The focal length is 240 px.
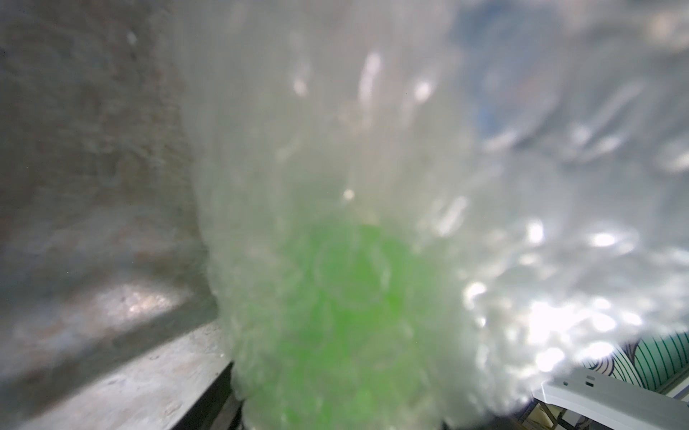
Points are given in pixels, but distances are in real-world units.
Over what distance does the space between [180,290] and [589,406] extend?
484 mm

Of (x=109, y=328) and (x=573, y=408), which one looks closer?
(x=109, y=328)

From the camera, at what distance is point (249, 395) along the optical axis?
0.07m

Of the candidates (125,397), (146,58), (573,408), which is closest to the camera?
(146,58)

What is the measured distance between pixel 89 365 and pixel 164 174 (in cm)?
5.8

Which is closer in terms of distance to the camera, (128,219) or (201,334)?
(128,219)

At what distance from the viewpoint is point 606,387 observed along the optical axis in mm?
322

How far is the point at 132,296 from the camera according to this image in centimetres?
7.2

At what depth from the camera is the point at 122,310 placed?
0.07 m

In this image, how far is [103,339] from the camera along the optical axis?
0.232ft

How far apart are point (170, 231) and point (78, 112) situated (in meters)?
0.03

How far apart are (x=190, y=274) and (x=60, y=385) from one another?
0.04m

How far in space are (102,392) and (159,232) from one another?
0.174 feet

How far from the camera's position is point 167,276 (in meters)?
0.08

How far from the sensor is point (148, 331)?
79 millimetres

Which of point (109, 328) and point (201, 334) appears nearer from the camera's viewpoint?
point (109, 328)

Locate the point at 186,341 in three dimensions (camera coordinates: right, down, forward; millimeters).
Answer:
(-58, 44, 90)

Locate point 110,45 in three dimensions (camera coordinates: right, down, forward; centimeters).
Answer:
(-5.0, -3.5, 5.2)

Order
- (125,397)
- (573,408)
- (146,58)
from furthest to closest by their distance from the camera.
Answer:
(573,408) → (125,397) → (146,58)

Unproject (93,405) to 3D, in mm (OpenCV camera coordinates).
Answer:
(-78, 55, 75)

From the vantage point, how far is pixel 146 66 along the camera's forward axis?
0.187 ft

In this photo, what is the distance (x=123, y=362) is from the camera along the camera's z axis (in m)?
0.08

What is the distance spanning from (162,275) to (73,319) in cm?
2.1
